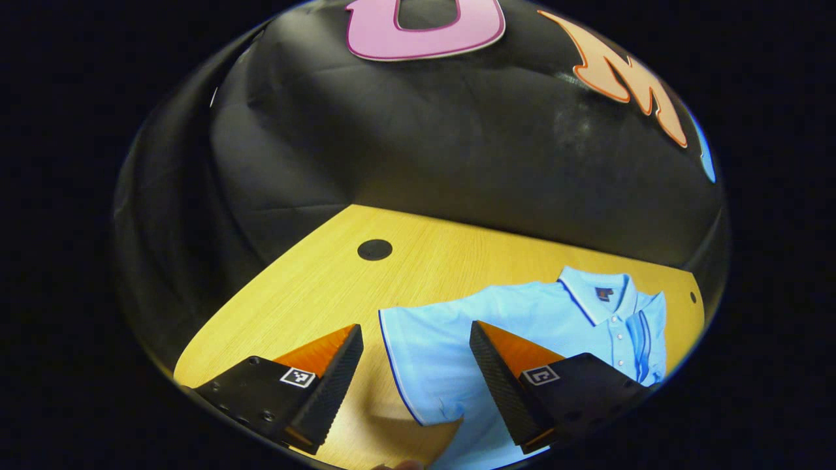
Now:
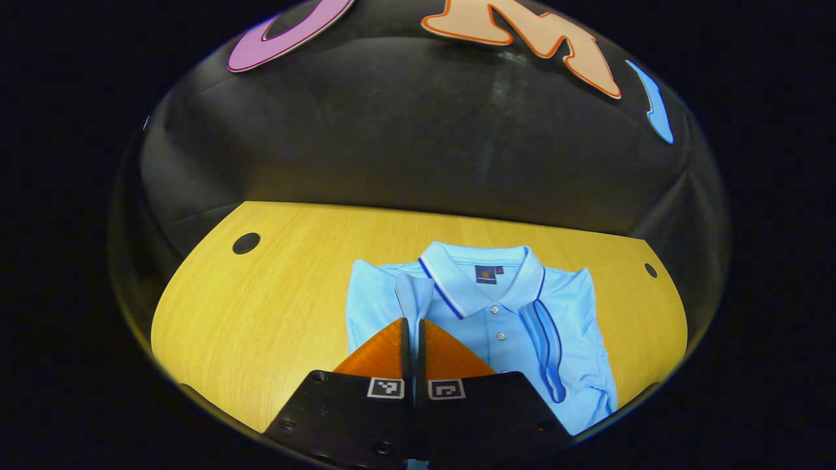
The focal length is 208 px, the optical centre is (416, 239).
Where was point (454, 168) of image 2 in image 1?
[582, 203]
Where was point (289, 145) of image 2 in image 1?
[438, 155]
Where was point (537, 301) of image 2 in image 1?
[640, 313]
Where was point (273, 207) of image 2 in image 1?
[393, 215]
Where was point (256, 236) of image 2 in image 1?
[385, 243]
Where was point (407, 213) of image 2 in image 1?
[534, 238]
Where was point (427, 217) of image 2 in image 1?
[551, 244]
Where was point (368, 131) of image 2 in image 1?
[524, 159]
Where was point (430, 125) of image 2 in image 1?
[573, 164]
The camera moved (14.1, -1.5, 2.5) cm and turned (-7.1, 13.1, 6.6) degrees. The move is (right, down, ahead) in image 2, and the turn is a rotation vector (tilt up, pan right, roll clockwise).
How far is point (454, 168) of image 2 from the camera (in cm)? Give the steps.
Same point in image 1: (582, 203)
Lens distortion: too large to triangulate
Depth by eye ≈ 27.1 cm
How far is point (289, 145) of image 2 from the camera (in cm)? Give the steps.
Same point in image 1: (438, 155)
Lens distortion: too large to triangulate
Depth by eye ≈ 24.1 cm
